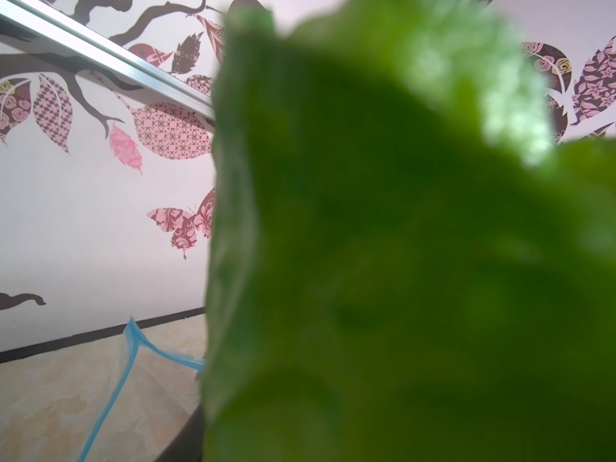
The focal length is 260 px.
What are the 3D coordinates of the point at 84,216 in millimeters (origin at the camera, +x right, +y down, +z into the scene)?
(-355, -22, 403)

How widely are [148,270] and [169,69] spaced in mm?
355

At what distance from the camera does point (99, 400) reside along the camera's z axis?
1.191ft

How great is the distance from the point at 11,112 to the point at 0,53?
0.059 meters

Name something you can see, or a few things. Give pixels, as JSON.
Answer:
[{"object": "cabbage", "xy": [409, 280]}]

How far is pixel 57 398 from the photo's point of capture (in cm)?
34.5

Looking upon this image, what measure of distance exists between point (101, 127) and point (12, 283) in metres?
0.244

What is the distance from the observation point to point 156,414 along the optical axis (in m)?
0.382

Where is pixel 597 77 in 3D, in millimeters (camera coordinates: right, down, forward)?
(510, -253, 453)

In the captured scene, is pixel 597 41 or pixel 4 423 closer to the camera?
pixel 4 423

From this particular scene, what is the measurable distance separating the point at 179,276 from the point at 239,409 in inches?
23.31

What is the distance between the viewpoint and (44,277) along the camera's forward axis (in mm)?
393

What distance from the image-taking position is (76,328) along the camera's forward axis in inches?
17.75

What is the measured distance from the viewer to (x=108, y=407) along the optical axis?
360 mm

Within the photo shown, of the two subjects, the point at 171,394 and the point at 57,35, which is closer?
the point at 57,35

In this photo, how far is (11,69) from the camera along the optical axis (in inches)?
11.12

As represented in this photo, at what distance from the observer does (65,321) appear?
0.434 m

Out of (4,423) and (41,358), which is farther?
(41,358)
